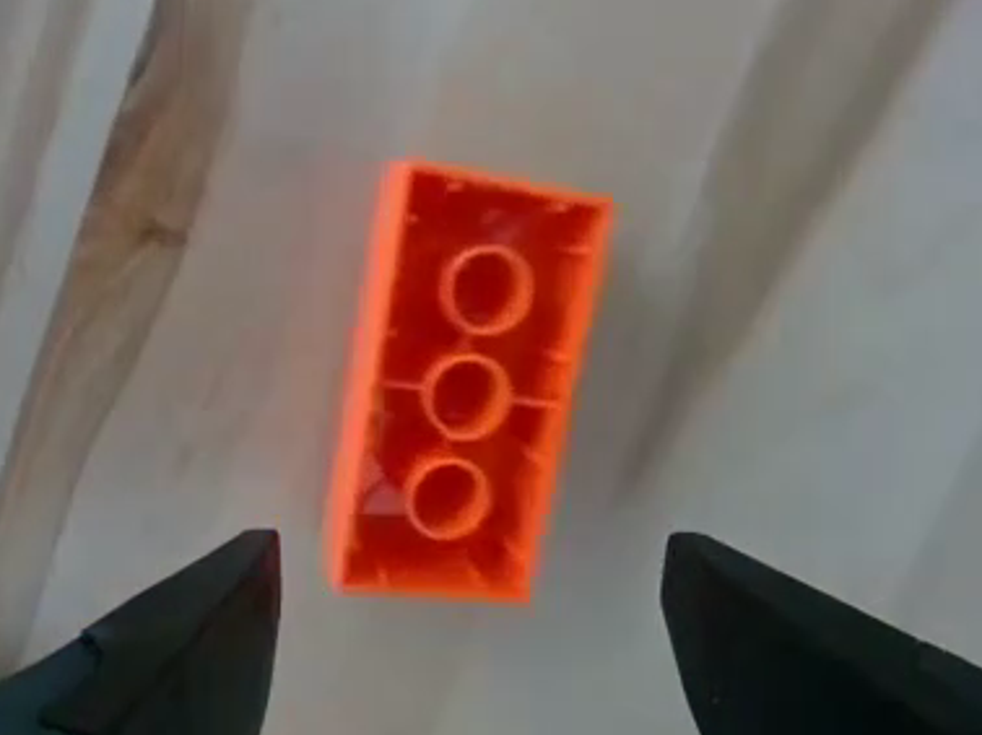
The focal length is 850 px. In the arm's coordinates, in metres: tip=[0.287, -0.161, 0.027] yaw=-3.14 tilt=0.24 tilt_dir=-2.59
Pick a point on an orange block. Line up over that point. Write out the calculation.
Orange block: at (466, 388)
Where the gripper would land: (443, 513)
Error right in the image: about 0.004 m
Error up in the image: about 0.019 m
Image right, in the arm's axes = (cos(yaw), sin(yaw)) = (cos(-3.14), sin(-3.14)) = (-1.000, -0.002)
Image up, in the arm's axes = (-sin(yaw), cos(yaw)) = (0.002, -1.000)
Move = error right * image right + error up * image up = 0.004 * (-1.000, -0.002) + 0.019 * (0.002, -1.000) = (-0.004, -0.019) m
New position = tip + move = (0.287, -0.161) + (-0.004, -0.019) = (0.283, -0.180) m
Distance to move = sqrt((-0.004)^2 + (-0.019)^2) = 0.019 m
Already lined up (within 0.02 m)? 0.019 < 0.02, so yes
